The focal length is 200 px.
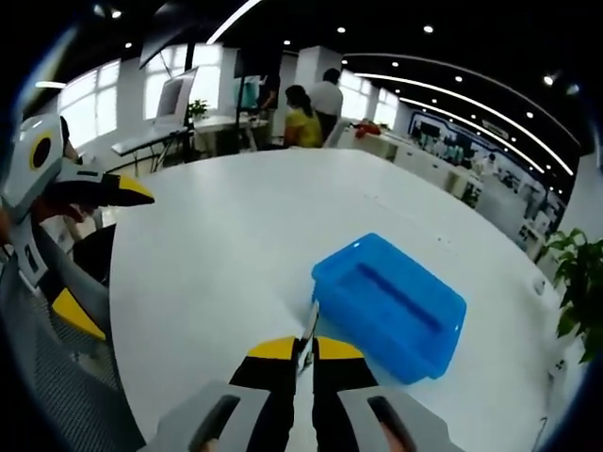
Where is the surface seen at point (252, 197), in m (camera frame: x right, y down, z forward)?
(-0.108, -0.092, 0.402)

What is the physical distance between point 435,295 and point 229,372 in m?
0.248

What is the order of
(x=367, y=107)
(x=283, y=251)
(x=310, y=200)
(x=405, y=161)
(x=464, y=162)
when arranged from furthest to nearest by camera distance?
1. (x=367, y=107)
2. (x=464, y=162)
3. (x=405, y=161)
4. (x=310, y=200)
5. (x=283, y=251)

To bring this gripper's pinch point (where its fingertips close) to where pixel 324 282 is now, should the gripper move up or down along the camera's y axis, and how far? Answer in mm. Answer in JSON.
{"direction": "up", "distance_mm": 22}

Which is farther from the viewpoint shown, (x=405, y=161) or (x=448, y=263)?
(x=405, y=161)

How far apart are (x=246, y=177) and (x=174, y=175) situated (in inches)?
8.90

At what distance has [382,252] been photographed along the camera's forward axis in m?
0.251

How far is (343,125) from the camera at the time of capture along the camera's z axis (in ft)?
5.234

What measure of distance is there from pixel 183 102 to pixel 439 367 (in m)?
0.882

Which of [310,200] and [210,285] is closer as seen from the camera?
[210,285]

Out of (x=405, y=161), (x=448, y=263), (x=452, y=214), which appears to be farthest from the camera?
(x=405, y=161)

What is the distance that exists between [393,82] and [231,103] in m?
4.398

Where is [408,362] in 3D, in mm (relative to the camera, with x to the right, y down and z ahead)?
(95, 110, 138)

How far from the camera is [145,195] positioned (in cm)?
16.2

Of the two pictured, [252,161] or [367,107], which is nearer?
[252,161]

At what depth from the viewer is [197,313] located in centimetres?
18.6

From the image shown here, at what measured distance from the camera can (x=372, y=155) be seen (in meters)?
0.992

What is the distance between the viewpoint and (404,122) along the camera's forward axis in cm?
493.2

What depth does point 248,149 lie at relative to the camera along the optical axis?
2239mm

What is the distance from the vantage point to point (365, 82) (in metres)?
4.079

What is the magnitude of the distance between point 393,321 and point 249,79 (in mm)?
1897

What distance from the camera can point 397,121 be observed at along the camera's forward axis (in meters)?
4.870

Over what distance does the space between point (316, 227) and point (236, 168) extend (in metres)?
0.351

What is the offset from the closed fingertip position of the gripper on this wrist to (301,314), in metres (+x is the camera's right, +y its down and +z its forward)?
(-0.007, 0.019, 0.083)

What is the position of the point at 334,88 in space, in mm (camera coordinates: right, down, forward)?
(354, -1726, 1740)

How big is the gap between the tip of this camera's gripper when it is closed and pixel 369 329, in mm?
71

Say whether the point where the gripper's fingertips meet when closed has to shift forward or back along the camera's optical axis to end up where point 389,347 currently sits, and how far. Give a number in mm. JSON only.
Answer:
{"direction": "forward", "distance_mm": 26}
